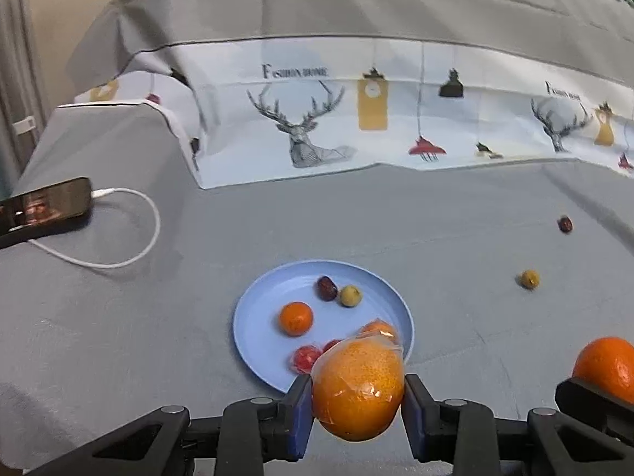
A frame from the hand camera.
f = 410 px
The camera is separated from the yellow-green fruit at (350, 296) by 48.1 cm.
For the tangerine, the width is 3.8 cm.
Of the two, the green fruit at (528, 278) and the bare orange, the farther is the green fruit.
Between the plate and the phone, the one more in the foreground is the phone.
